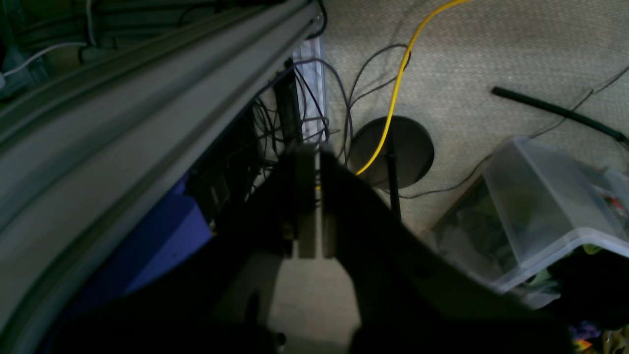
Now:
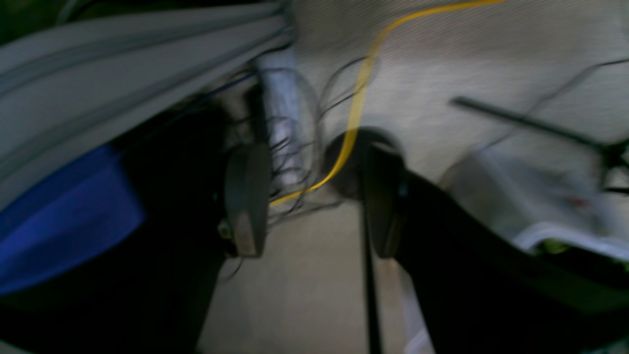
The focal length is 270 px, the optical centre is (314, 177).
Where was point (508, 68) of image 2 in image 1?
[554, 57]
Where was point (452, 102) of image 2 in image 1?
[489, 93]
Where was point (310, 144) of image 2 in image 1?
[336, 133]
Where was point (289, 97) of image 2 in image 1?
[317, 86]
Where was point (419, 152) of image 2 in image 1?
[452, 142]
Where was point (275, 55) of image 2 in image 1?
[305, 43]
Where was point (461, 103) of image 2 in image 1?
[499, 94]
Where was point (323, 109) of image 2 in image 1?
[352, 97]
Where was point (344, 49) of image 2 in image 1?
[377, 36]
